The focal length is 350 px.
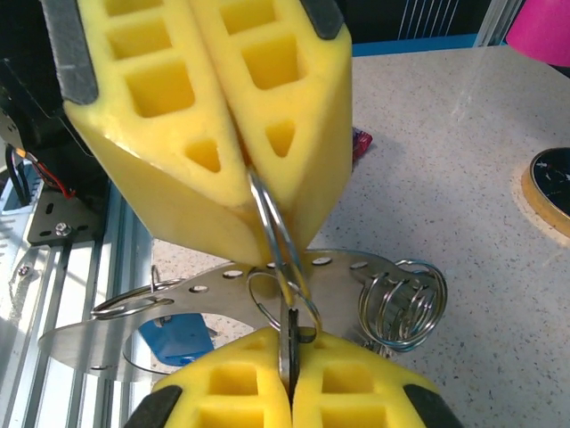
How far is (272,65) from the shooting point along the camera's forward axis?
6.3cm

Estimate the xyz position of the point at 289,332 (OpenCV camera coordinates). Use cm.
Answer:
(0.1, 2.6, 7.9)

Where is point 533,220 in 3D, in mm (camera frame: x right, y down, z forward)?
(275, 3, 384)

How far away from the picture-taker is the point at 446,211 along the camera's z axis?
1.280 ft

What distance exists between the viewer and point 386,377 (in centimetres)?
6.6

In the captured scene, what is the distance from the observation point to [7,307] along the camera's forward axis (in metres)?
0.301

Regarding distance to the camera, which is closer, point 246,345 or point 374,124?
point 246,345

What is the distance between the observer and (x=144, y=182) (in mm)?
58

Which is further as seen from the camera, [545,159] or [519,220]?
[545,159]

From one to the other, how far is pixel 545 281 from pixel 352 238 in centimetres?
18.9

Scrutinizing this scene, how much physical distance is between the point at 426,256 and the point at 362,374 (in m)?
0.306

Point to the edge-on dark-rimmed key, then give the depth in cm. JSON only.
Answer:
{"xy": [290, 343], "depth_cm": 7.7}

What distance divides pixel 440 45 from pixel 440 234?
533mm

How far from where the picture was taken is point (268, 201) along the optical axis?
5.2cm

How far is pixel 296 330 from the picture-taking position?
0.080 m

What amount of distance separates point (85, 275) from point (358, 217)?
27.9cm

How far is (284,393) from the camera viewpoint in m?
0.062

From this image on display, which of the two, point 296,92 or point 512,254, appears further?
point 512,254

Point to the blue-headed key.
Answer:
(178, 334)
